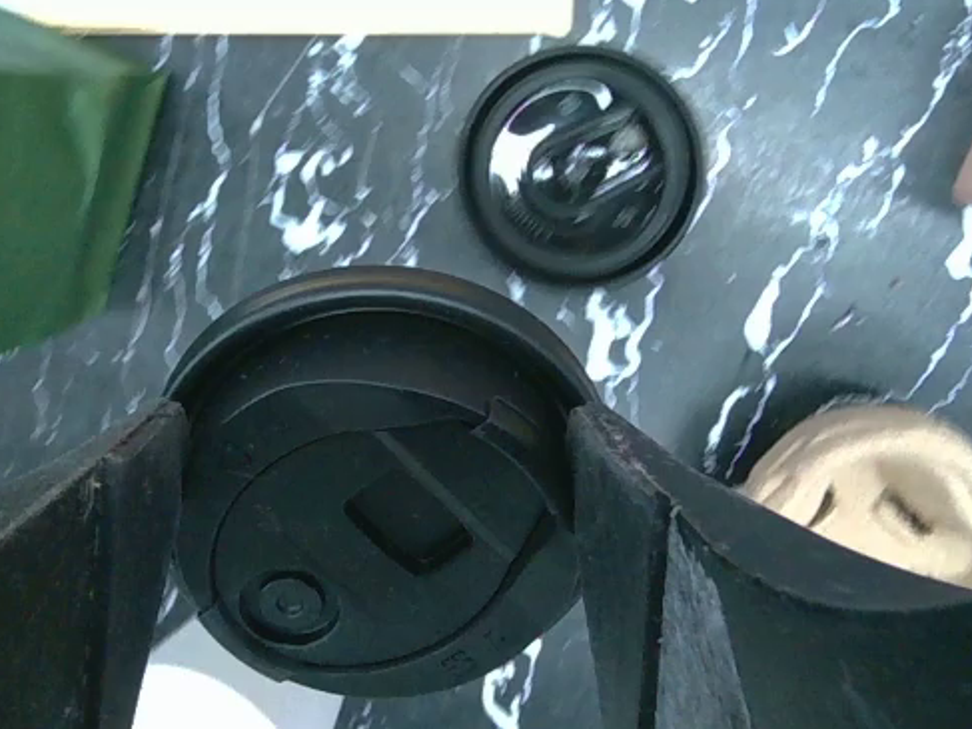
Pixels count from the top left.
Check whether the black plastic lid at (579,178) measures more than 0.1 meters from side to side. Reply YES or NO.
NO
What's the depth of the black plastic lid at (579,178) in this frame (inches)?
12.1
